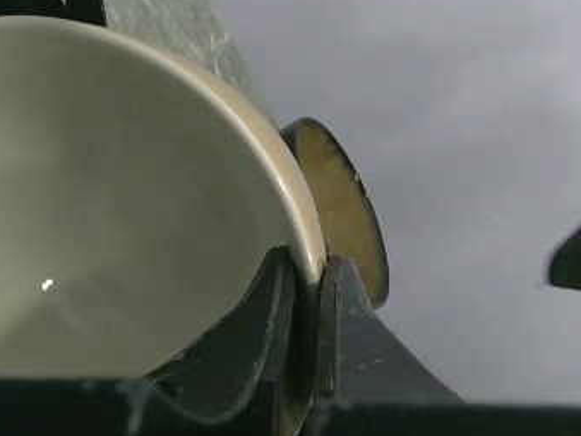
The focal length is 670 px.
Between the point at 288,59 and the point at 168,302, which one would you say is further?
the point at 288,59

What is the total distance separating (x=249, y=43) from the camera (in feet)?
1.841

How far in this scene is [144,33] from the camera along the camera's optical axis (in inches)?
16.09

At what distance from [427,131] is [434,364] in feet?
0.788

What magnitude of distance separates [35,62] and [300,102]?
0.441 metres

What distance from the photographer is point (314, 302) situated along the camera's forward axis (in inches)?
4.62

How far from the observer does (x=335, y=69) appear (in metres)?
0.558

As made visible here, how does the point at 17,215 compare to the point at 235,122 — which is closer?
the point at 235,122

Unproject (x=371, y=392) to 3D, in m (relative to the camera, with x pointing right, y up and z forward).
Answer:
(0.009, -0.020, 0.076)

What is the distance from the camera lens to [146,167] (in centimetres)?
16.9

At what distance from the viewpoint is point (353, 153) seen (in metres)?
0.584

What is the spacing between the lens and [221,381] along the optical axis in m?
0.080

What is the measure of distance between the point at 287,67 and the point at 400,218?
16.8cm

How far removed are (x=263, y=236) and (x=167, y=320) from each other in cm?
4.1

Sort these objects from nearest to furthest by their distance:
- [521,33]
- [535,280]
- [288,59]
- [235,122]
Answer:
[235,122] < [521,33] < [288,59] < [535,280]

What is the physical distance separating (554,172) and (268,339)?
20.47 inches

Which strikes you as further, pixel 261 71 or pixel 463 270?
pixel 463 270

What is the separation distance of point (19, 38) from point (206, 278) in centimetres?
7.4

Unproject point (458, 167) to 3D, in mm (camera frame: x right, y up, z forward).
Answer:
(146, 44, 573)

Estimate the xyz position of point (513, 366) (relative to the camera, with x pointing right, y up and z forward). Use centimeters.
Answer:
(21.8, -14.5, 64.6)

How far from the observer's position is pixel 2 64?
0.142 meters

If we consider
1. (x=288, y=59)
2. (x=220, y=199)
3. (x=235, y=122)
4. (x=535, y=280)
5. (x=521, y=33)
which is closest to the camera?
(x=235, y=122)

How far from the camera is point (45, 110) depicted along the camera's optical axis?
15.7cm
